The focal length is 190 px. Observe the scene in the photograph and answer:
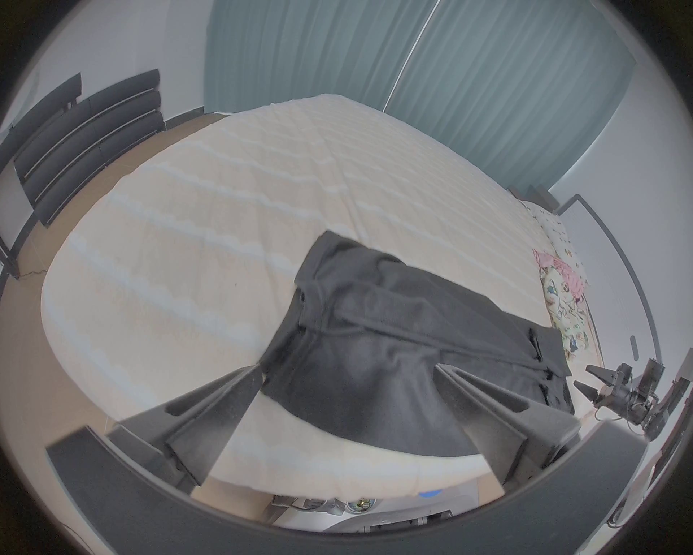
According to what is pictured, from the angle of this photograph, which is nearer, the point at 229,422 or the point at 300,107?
the point at 229,422

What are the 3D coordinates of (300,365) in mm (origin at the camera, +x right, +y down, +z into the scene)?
(-32, 63, 125)

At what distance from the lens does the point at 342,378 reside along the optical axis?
129 millimetres

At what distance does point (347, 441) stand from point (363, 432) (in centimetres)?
1.4

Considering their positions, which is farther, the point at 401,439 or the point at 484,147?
the point at 484,147

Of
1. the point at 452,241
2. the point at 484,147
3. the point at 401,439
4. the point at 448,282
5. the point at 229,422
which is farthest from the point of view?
the point at 484,147

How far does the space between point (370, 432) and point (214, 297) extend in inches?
6.40

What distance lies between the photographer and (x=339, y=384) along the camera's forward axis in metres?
0.125

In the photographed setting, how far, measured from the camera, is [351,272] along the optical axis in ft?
0.582

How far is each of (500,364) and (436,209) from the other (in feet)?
1.000

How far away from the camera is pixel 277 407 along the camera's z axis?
0.361 feet

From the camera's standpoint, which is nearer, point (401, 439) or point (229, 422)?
point (229, 422)

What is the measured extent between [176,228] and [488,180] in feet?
4.600

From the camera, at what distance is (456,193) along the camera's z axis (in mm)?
461

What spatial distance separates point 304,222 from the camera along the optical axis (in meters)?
0.214

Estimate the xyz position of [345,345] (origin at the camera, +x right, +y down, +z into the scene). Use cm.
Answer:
(0.0, 5.5, 14.7)

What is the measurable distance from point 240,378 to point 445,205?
0.468 metres

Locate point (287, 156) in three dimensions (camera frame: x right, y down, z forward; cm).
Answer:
(-10.3, -21.3, 28.9)

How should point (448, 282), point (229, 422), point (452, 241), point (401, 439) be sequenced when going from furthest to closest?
point (452, 241) > point (448, 282) > point (401, 439) > point (229, 422)

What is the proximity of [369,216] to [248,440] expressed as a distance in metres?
0.277

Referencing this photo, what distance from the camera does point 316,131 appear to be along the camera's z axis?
383 millimetres

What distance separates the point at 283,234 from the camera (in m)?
0.196

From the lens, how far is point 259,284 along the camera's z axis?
158 millimetres
